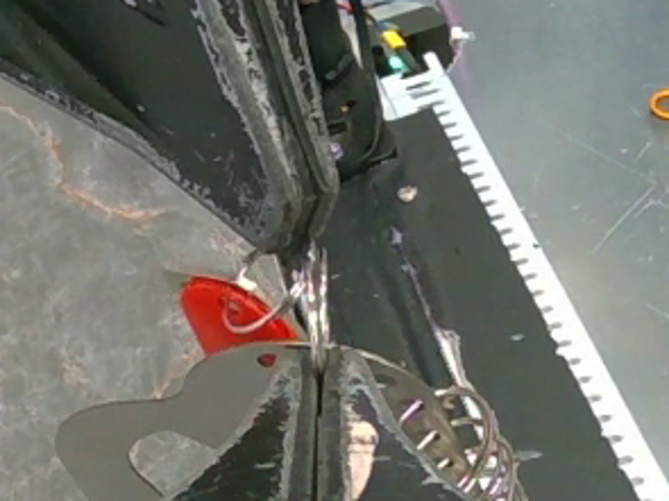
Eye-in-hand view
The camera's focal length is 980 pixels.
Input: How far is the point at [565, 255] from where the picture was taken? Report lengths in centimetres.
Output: About 50.7 centimetres
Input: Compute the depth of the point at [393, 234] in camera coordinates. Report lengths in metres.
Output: About 0.534 metres
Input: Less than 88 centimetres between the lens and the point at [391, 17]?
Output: Yes
